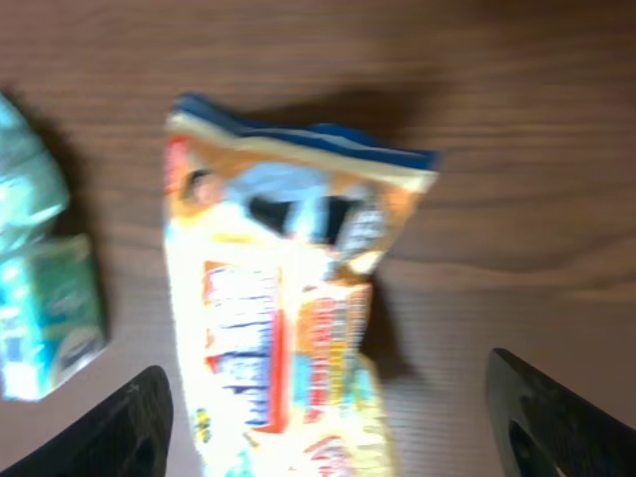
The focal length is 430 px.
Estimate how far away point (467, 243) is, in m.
0.227
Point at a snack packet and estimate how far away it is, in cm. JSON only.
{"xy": [290, 198], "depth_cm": 17.2}
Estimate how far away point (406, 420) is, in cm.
25.7
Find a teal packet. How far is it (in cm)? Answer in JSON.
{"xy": [47, 333], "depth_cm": 21.7}
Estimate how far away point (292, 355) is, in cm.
18.8
